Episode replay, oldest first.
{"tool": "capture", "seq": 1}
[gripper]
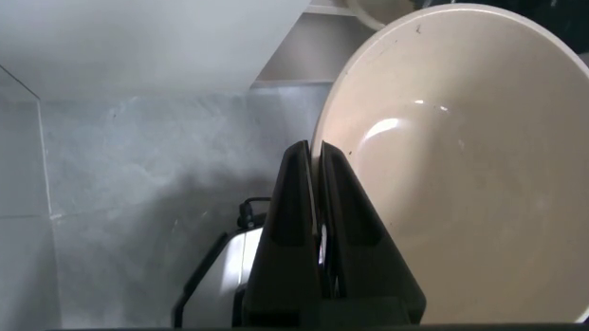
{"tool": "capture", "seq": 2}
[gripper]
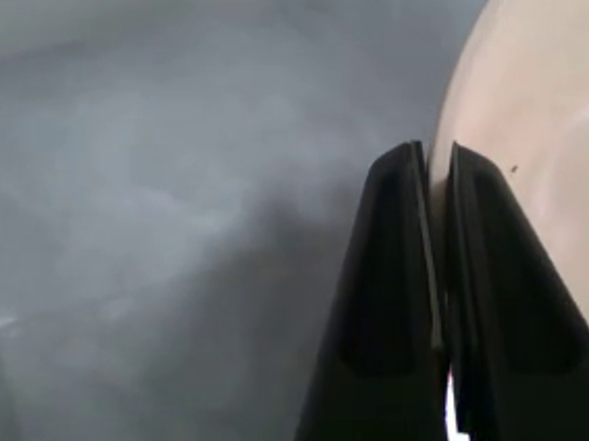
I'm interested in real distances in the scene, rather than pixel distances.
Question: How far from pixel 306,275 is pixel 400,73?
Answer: It's about 228 mm.

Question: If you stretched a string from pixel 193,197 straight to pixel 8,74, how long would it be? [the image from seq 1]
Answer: Estimated: 414 mm.

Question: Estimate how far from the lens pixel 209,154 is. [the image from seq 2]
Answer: I'd say 687 mm.

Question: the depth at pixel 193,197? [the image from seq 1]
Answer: Roughly 757 mm from the viewpoint.

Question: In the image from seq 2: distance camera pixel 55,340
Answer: 690 mm or so.

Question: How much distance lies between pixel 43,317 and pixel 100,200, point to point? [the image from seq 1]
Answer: My estimate is 237 mm.

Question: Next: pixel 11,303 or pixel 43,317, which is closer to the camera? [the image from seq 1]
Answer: Pixel 11,303 is closer.

